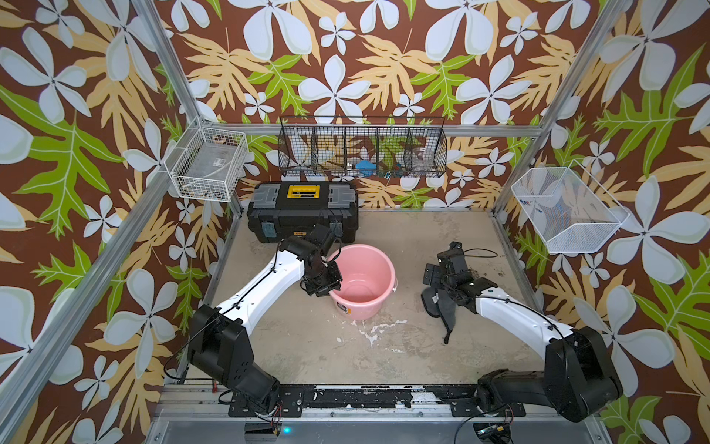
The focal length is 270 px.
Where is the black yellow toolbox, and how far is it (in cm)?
(281, 212), 98.3 cm
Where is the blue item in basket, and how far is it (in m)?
(366, 167), 0.962 m
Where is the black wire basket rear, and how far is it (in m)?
(346, 145), 0.990 m
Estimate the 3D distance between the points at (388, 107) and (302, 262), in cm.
63.2
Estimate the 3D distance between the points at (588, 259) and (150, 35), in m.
1.35
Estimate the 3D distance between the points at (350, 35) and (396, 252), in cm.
73.0
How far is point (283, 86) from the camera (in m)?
0.85
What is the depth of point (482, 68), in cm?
81.3
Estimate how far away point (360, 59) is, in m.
0.80
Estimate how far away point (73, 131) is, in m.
0.52
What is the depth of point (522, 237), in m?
1.10
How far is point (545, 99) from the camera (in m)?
0.89
